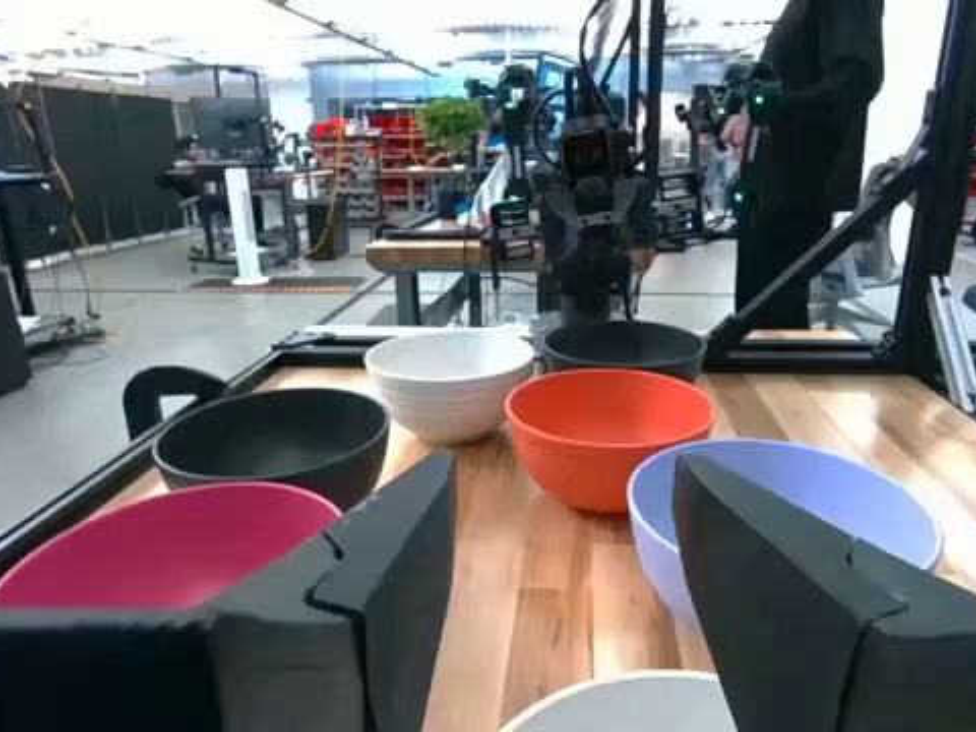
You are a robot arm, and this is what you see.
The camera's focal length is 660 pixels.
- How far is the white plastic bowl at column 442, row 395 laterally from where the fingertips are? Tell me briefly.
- About 7.3 cm to the left, I think.
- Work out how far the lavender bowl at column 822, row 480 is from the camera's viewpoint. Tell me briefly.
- 38.4 cm or so.
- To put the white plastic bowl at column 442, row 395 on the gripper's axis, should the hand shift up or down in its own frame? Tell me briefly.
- You'd move down.
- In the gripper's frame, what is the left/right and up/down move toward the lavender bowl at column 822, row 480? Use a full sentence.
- Move the gripper 16.8 cm to the right and 13.6 cm down.
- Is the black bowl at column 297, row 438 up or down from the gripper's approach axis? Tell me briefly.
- Shift down.
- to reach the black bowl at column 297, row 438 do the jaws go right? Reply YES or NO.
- NO
